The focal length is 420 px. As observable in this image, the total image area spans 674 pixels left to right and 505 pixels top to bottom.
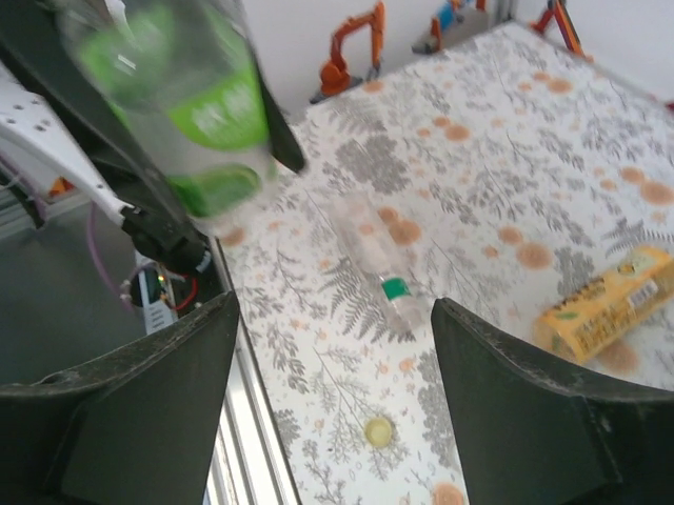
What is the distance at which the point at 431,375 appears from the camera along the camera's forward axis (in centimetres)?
47.4

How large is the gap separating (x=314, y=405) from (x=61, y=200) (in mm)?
650

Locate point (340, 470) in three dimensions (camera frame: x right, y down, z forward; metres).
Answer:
(0.002, 0.232, 0.434)

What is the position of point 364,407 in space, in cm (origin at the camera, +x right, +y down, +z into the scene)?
(2.9, 17.7, 46.7)

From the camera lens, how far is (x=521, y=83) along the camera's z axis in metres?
0.734

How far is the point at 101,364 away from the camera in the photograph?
0.274ft

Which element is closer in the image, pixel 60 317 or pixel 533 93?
pixel 60 317

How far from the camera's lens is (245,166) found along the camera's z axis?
188mm

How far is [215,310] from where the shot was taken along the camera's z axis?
0.405 ft

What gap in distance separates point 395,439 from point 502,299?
21.2cm

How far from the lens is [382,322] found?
20.57 inches

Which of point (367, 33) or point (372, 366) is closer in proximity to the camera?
point (372, 366)

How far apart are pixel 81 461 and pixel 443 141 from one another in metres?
0.693

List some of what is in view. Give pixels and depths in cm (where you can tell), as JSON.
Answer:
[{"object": "pale yellowish cap", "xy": [378, 429], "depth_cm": 45.0}, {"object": "clear bottle", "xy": [363, 237]}, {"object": "green cap", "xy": [395, 287], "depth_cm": 48.7}, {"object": "amber-yellow bottle", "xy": [606, 300], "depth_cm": 42.1}]

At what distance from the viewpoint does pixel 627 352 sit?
0.446 m

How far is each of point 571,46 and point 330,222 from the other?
0.592 meters

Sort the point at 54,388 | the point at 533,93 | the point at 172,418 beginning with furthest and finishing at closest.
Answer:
the point at 533,93 → the point at 172,418 → the point at 54,388

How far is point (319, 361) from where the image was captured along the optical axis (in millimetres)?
509
